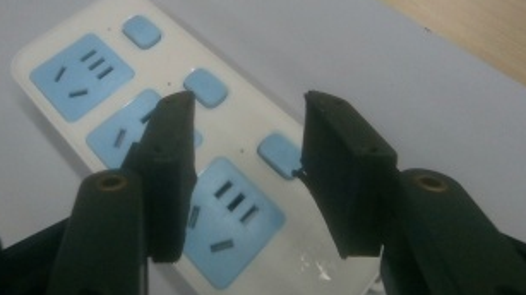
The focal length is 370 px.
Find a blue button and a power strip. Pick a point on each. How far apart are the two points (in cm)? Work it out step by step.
Blue button: at (203, 83), depth ≈ 16.1 cm
Power strip: at (117, 57), depth ≈ 16.6 cm
Difference in the image plane ≈ 4.0 cm
Depth difference = 16.6 - 16.1 = 0.5 cm
Distance = sqrt(difference in the image plane^2 + depth difference^2) = sqrt(4.0^2 + 0.5^2) = 4.0 cm
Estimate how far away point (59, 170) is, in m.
0.172
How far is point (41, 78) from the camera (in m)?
0.160
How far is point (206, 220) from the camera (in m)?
0.133
